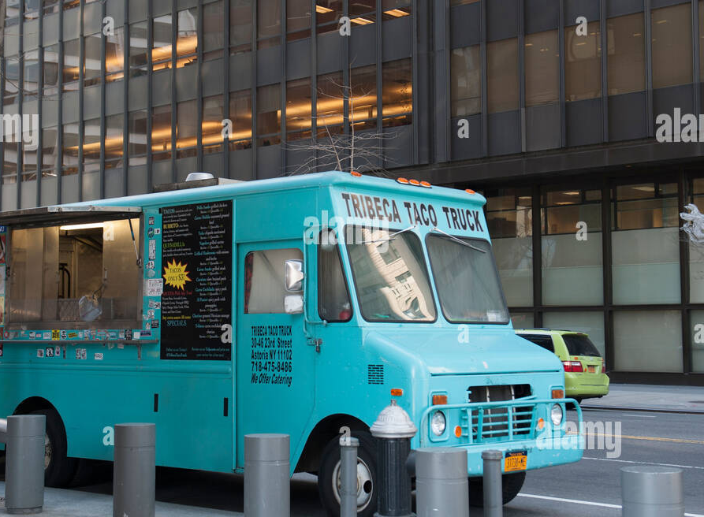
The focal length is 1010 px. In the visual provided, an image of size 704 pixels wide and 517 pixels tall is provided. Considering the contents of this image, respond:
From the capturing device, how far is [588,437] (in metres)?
16.8

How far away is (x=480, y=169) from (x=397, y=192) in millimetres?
24080

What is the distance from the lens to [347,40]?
36491mm

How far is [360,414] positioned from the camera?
29.1ft

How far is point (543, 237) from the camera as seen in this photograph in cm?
3408

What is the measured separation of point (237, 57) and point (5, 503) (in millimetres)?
32030

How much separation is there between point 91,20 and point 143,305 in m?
37.5

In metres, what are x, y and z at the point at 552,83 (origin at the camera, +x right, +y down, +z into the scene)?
(6.36, -5.55, 32.19)

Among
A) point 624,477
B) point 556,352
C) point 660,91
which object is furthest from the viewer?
point 660,91

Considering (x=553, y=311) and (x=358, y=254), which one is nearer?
(x=358, y=254)

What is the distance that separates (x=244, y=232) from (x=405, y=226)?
162 centimetres

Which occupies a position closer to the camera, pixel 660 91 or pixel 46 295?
pixel 46 295

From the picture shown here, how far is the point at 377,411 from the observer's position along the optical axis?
868 cm

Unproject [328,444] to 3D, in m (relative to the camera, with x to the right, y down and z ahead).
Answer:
(-0.21, 1.68, 9.11)

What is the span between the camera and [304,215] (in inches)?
374

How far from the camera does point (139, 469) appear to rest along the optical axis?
8503 mm

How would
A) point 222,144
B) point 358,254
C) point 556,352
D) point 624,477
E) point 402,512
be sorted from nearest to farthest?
point 624,477 < point 402,512 < point 358,254 < point 556,352 < point 222,144

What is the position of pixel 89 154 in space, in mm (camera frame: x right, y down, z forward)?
(-11790, -4690, 45359)

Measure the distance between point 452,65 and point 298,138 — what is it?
6.60 metres

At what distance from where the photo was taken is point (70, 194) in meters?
46.3

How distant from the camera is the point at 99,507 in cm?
1003

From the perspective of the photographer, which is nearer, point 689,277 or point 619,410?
point 619,410

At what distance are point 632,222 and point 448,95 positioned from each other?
751cm
